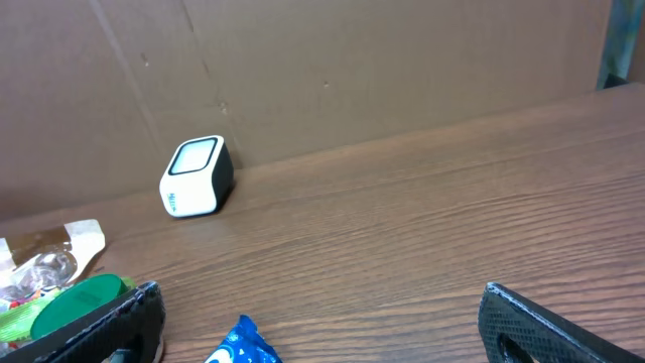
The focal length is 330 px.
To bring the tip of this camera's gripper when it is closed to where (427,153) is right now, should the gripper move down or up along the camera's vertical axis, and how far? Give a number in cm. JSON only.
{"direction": "up", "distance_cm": 7.6}

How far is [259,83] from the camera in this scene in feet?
1.89

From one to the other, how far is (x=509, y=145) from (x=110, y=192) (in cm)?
75.0

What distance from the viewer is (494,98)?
1.917 ft

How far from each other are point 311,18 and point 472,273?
442mm

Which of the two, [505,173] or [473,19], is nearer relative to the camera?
[505,173]

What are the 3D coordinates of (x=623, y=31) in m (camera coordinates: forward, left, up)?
(0.558, -0.522, 0.255)

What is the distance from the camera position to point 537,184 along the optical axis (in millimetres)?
390

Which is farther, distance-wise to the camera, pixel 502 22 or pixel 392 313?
pixel 502 22

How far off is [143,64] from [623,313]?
68.7 centimetres

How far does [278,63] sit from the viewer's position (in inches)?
22.01

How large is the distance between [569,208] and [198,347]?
0.40m

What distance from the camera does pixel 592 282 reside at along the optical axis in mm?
264

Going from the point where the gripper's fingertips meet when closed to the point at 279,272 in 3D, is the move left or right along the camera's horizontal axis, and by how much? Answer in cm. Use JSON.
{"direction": "left", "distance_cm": 4.4}

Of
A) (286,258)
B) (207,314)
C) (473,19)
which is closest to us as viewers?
(207,314)

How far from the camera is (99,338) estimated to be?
6.8 centimetres

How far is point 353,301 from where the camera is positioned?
0.30 meters

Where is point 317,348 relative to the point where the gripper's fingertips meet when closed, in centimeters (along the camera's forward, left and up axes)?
(17.6, 0.1, -10.5)

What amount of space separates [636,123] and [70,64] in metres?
0.89

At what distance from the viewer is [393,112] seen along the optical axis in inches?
23.54

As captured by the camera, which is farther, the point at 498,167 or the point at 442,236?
the point at 498,167

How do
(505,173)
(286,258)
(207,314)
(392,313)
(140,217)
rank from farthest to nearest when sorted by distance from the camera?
(140,217) → (505,173) → (286,258) → (207,314) → (392,313)

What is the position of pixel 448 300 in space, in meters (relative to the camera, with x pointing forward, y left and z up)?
(0.280, -0.111, -0.104)

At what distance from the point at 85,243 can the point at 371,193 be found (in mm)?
420

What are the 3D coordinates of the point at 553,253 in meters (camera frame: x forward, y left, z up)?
(0.298, -0.215, -0.068)

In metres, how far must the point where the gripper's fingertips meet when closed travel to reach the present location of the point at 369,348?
0.20

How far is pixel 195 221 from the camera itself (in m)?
0.51
